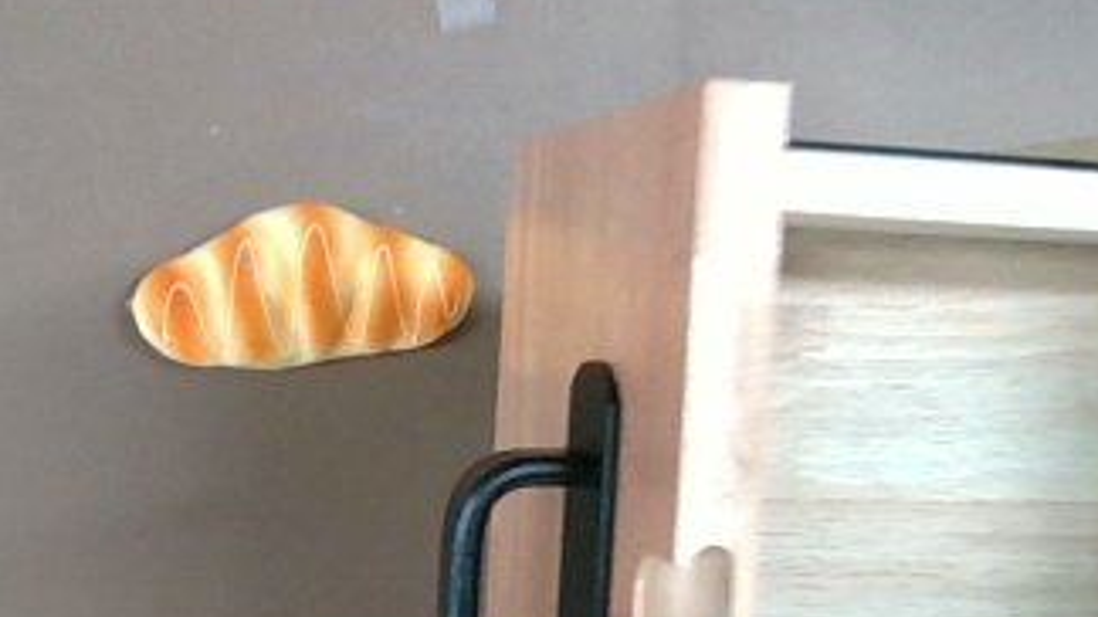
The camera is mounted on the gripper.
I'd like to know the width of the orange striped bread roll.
Approximately 6.1 cm
